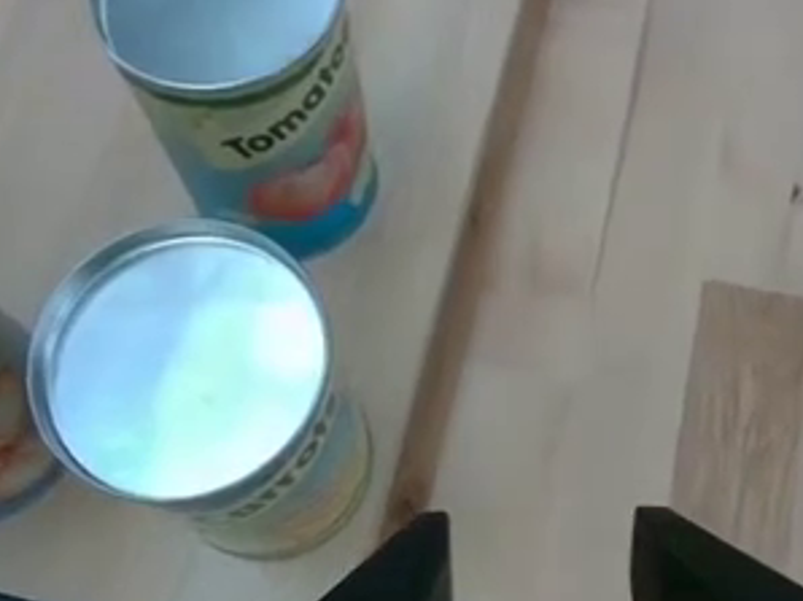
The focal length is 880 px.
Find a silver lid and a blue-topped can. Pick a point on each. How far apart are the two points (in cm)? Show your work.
Silver lid: at (179, 370), depth ≈ 19.8 cm
Blue-topped can: at (222, 20), depth ≈ 22.7 cm
Difference in the image plane ≈ 9.3 cm
Depth difference = 22.7 − 19.8 = 2.9 cm
Distance = √(difference in the image plane² + depth difference²) = √(9.3² + 2.9²) = 9.7 cm
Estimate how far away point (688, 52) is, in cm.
39.6
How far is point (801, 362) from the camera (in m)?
0.35
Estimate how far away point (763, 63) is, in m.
0.39
